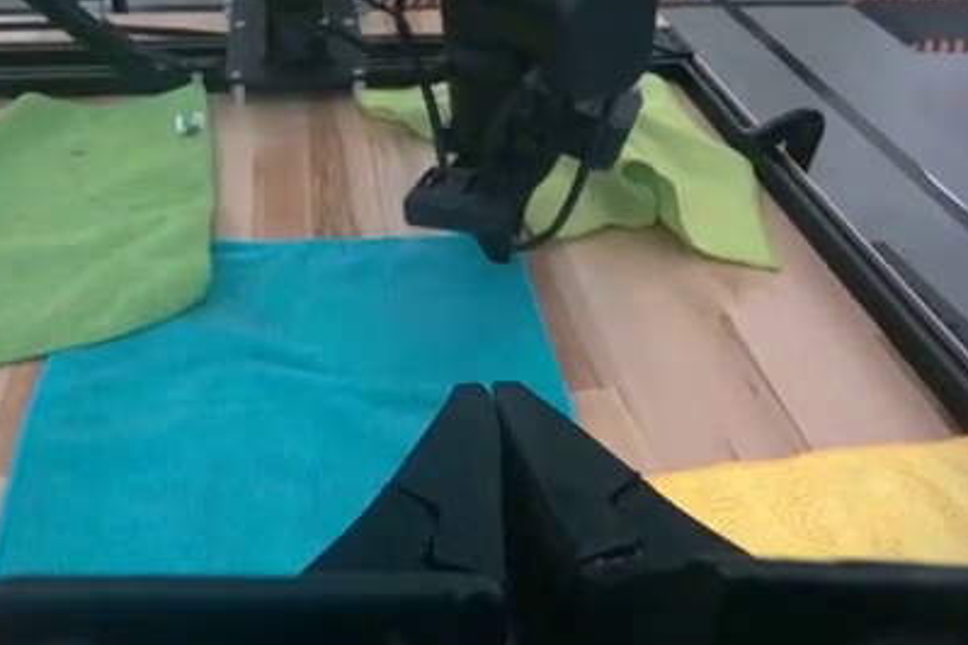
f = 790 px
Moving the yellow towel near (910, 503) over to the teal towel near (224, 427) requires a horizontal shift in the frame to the left.
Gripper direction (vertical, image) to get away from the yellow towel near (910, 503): up.
